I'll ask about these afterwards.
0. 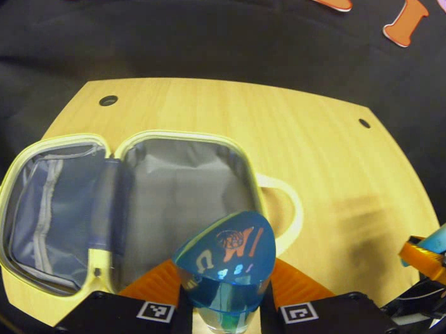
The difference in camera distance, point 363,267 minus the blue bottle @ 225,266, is 19.5 cm.
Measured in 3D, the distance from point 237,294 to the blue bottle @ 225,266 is 1.8 cm.
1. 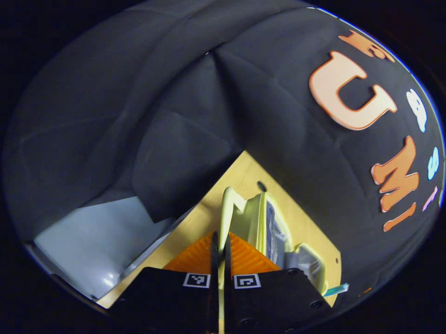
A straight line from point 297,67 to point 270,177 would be 54.4 cm long.
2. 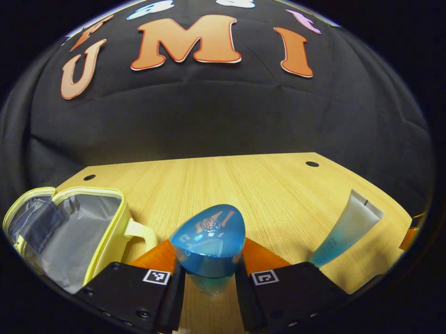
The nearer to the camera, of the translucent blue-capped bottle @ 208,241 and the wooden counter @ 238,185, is the translucent blue-capped bottle.
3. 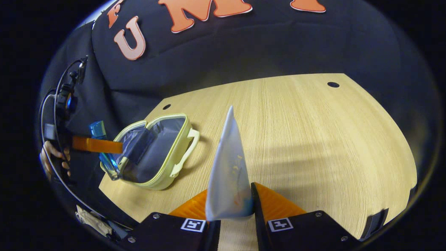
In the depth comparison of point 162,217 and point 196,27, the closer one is point 162,217.
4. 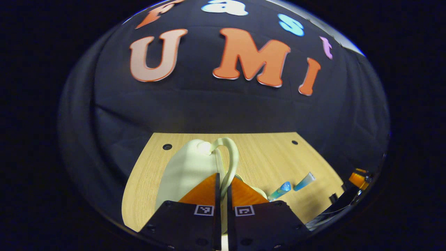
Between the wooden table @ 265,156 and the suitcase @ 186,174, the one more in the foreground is the suitcase.
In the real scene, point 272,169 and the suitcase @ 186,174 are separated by 50.2 cm, point to point.
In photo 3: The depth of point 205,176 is 30.3 cm.
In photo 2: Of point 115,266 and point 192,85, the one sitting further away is point 192,85.
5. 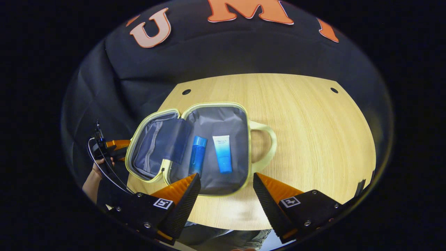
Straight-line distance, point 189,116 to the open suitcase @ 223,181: 25.2 cm.
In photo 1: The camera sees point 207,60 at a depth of 41.1 cm.
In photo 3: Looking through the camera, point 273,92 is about 48.6 cm away.
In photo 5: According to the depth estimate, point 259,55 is 40.1 cm from the camera.
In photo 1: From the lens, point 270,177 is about 65.4 cm away.
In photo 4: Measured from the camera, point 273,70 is 45.8 cm away.
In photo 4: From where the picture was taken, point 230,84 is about 51.3 cm away.
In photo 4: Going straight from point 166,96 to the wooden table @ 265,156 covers 64.3 cm.
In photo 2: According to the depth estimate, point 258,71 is 40.3 cm from the camera.
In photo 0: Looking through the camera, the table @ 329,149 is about 46.9 cm away.
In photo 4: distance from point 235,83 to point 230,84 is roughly 2.7 cm
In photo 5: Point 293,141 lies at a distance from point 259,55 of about 45.5 cm.
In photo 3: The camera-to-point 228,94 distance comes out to 58.5 cm.
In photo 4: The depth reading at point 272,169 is 49.5 cm.
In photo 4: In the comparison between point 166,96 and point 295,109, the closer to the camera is point 166,96.
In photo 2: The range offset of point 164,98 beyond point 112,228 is 28.4 cm.
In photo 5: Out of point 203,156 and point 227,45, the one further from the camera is point 227,45.
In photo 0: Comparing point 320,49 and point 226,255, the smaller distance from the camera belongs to point 226,255.
